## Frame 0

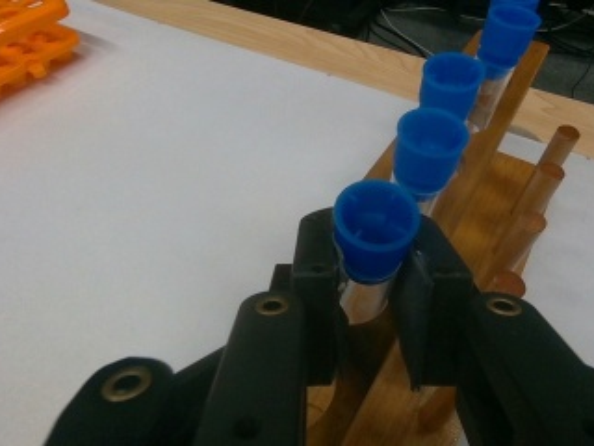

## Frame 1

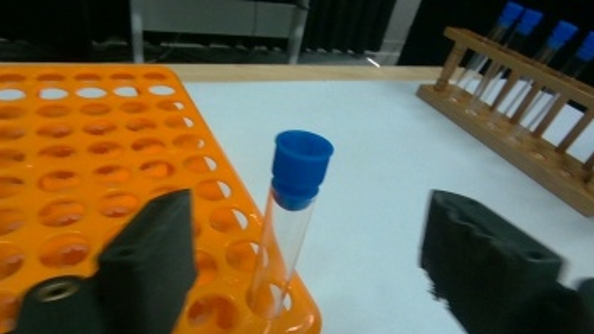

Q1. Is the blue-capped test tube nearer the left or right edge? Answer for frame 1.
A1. Right

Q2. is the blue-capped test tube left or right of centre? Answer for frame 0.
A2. Right

